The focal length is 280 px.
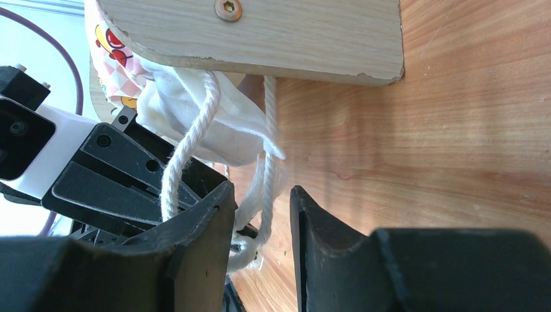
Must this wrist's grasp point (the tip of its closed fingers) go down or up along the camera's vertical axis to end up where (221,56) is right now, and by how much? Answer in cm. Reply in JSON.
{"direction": "up", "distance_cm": 5.9}

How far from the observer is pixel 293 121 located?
289mm

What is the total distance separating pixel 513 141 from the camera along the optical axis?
10.5 centimetres

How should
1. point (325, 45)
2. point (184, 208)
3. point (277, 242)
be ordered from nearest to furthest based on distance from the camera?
point (325, 45) < point (184, 208) < point (277, 242)

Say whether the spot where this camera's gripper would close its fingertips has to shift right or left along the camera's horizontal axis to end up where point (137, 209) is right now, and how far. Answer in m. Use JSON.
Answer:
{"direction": "left", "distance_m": 0.073}

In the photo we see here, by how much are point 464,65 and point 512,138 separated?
1.48 inches

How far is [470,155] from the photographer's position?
120 millimetres

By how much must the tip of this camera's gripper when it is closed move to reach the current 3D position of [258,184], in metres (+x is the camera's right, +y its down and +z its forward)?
(-0.002, -0.001, 0.007)

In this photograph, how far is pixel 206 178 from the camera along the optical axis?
210 millimetres

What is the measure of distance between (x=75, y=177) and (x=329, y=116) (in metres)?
0.18

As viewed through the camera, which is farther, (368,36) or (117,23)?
(368,36)

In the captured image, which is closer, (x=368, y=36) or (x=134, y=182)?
(x=368, y=36)

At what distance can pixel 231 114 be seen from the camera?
0.14 metres

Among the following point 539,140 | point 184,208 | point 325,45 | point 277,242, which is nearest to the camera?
point 539,140

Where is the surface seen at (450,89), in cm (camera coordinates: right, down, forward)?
(8.2, -3.0, 12.8)

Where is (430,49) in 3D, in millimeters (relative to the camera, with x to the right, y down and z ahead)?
(79, -53, 138)

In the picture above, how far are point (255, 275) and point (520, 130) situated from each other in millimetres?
384

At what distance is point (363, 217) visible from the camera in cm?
18.6

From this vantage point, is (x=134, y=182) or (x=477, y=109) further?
(x=134, y=182)

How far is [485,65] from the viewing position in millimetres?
114

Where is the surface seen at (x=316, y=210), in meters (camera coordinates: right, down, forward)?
(0.016, 0.020, 0.102)

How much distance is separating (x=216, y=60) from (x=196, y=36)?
0.01 meters

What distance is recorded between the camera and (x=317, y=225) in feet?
0.28

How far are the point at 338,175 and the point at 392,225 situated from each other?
0.06 meters

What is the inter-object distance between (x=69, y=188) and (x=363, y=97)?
0.19 meters

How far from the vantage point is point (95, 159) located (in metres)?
0.17

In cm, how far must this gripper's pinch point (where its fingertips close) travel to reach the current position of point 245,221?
2.0
